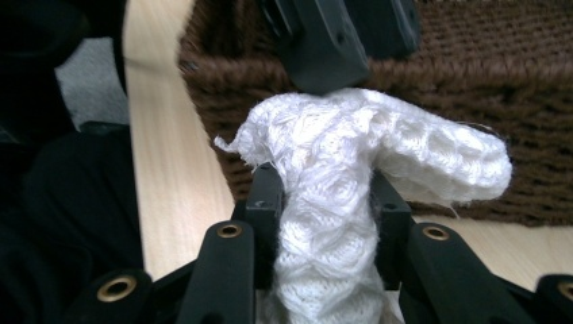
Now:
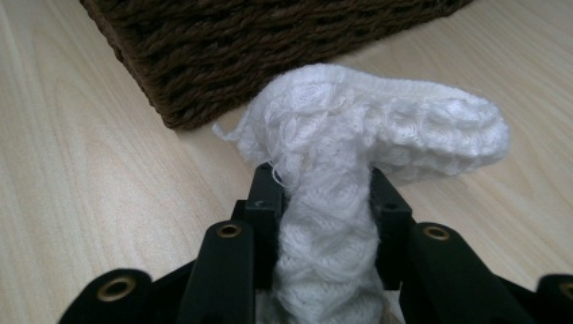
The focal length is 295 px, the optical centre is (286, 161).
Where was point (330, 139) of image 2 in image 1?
moved
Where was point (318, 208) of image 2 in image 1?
moved
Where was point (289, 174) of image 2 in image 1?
moved
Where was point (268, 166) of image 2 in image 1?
on the gripper
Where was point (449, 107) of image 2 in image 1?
moved
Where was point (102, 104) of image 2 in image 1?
hidden
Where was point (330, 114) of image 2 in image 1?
moved
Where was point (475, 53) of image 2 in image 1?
out of view
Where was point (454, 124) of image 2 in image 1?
moved
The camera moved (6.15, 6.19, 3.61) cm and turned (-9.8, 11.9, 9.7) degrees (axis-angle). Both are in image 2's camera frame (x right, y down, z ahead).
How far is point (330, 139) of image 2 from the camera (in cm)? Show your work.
Match in image 1: it moved, so can't triangulate
Estimated depth ≈ 8.0 cm
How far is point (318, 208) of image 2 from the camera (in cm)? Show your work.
Match in image 1: it moved, so can't triangulate
Estimated depth ≈ 7.1 cm
